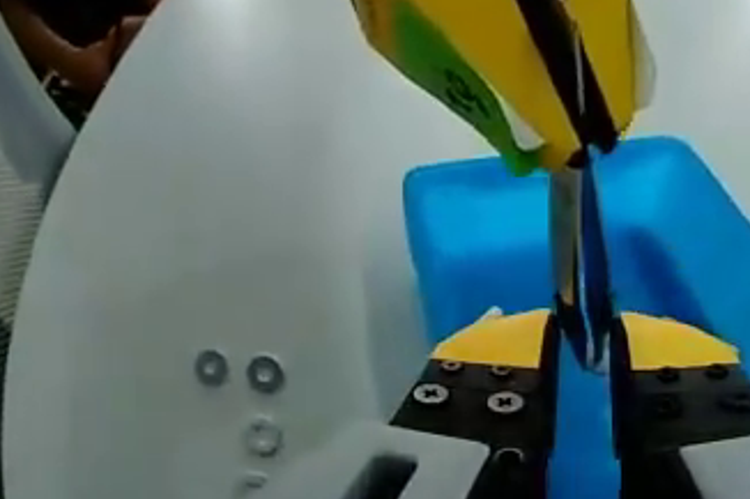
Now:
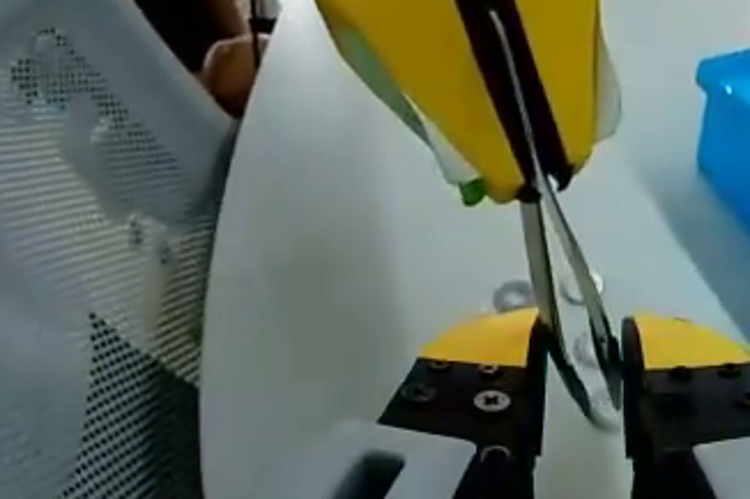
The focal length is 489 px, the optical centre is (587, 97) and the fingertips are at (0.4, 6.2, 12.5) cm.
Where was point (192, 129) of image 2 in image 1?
[33, 133]
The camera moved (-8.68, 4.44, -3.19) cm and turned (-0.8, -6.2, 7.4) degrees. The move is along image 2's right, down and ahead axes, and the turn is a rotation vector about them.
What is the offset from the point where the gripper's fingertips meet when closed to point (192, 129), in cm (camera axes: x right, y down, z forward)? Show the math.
Same point in image 1: (33, 133)
Lens distortion: too large to triangulate
Depth by eye: about 20.8 cm
Right of the camera: about -22.2 cm
Down from the camera: about 1.8 cm
Offset = (right, down, depth) - fingertips = (-22.2, 1.8, 20.8) - (0.4, 6.2, 12.5) = (-22.6, -4.4, 8.3) cm
Would the fingertips close on that exact spot? no
